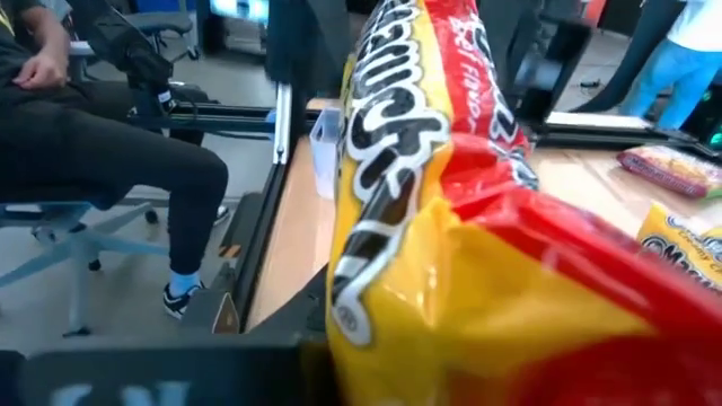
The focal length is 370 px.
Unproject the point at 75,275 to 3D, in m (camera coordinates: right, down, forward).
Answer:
(-0.970, 0.246, 1.233)

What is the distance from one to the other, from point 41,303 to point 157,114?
1.02 m

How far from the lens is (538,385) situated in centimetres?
4.6

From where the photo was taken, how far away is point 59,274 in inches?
50.82

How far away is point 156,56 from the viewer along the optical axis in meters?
0.59

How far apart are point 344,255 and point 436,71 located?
46mm

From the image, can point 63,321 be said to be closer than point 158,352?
No

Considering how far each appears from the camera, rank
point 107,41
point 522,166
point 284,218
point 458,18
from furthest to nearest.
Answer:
point 107,41, point 284,218, point 458,18, point 522,166

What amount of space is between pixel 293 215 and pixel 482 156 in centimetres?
40.4

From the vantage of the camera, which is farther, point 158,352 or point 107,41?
point 107,41

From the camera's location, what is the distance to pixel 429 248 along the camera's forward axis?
0.05m

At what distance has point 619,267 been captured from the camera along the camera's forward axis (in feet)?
0.14

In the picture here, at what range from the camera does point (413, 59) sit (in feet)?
0.28

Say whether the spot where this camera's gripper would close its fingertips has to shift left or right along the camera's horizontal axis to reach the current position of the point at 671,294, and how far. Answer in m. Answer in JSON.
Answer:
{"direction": "right", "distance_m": 0.025}

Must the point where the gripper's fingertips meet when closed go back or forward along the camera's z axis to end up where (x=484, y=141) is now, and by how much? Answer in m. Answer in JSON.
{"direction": "back", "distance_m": 0.043}

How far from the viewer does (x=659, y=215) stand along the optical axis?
0.931 ft

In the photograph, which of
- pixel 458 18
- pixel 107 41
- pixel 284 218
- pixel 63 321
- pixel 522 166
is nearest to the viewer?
pixel 522 166

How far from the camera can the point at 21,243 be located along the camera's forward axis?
4.236ft

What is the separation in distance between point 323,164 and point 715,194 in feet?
1.96

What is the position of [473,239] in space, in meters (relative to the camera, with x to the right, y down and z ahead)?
(0.015, 0.005, 0.049)

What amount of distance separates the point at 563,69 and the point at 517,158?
185 millimetres

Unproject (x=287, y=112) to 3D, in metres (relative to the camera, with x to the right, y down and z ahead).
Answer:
(-0.112, -0.144, 0.571)

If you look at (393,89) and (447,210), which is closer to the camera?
(447,210)

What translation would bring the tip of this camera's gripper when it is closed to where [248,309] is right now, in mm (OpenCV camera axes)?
(-110, 77, 221)

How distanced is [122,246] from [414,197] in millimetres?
1549

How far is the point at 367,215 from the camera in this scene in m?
0.06

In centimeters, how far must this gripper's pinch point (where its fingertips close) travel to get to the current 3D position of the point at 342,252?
5.0
